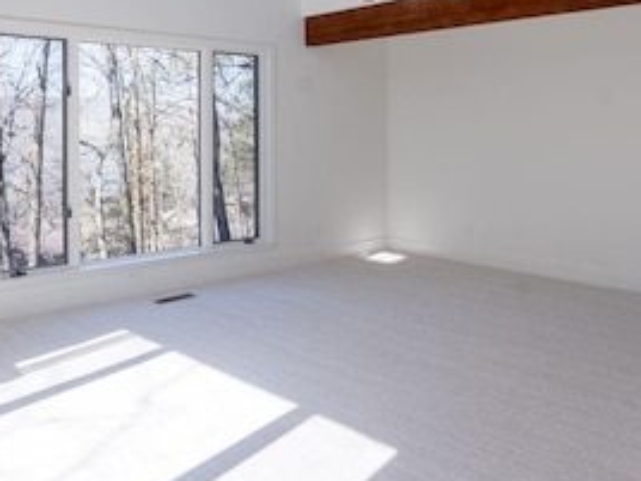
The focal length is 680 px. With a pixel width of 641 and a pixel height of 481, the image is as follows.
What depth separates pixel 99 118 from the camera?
5386 millimetres

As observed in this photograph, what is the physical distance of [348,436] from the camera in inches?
124

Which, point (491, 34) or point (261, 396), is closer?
point (261, 396)

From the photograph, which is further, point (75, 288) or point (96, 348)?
point (75, 288)

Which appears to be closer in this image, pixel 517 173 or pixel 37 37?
pixel 37 37

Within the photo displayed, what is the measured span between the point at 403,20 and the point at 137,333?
328cm

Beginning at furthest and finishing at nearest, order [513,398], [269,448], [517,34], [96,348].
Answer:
[517,34] > [96,348] > [513,398] > [269,448]

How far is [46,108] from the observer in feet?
16.6

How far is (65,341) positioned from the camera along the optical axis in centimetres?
450

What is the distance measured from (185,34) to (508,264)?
3.73 m

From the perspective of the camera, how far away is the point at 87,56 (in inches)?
205

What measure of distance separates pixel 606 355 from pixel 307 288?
97.6 inches

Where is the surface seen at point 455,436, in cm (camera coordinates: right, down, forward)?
(60, 84, 318)

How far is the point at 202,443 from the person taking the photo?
3.09 meters

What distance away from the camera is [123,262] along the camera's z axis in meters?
5.63

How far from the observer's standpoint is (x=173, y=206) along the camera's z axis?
19.9 ft

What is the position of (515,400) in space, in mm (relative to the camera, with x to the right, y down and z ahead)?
(981, 777, 3580)

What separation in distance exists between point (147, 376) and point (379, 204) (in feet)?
14.1

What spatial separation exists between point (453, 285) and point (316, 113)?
2.26m

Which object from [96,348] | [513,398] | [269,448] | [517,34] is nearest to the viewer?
[269,448]

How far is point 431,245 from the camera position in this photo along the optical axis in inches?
290

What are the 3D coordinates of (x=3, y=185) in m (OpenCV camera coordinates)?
(-2.32, -0.43, 4.97)

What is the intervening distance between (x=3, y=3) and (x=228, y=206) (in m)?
2.65
